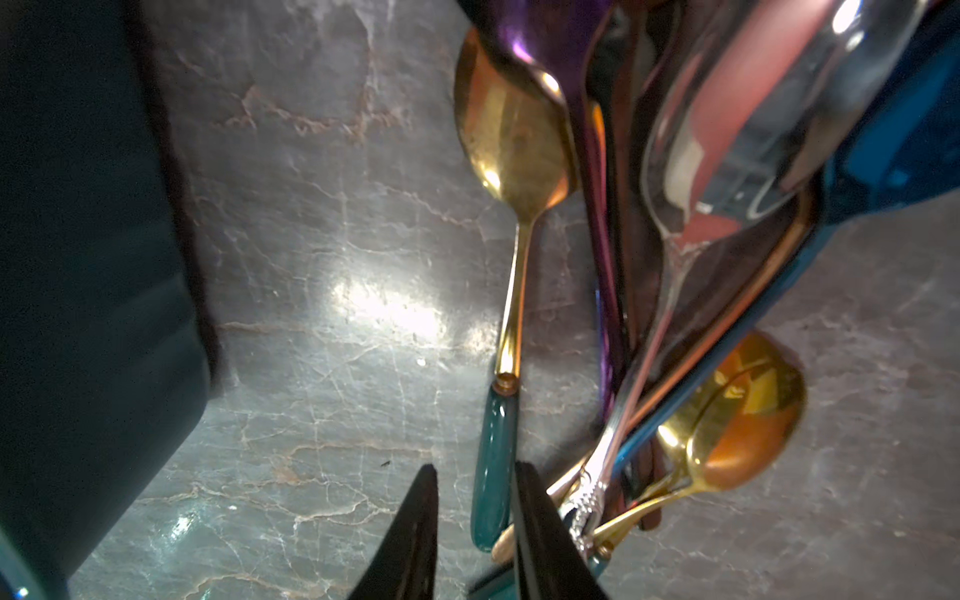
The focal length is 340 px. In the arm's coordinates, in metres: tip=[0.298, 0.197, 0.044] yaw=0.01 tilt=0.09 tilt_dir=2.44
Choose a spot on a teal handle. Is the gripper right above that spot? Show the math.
Teal handle: at (495, 465)
Where the gripper would land: (481, 415)
Offset right in the picture ≈ 0.006 m
Offset up in the picture ≈ -0.020 m
Picture right, in the arm's axes = (cos(yaw), sin(yaw)) = (cos(0.01), sin(0.01)) = (1.000, 0.010)
Picture up, in the arm's axes = (-sin(yaw), cos(yaw)) = (-0.010, 1.000)
Move = offset right · picture right + offset up · picture up = 0.006 · (1.000, 0.010) + (-0.020) · (-0.010, 1.000) = (0.006, -0.020) m
New position = tip + move = (0.298, 0.197) + (0.006, -0.020) = (0.304, 0.177) m
Distance to move = √(0.006² + (-0.020)²) = 0.021 m
Lined up (within 0.02 m)? 0.021 ≥ 0.02, so no
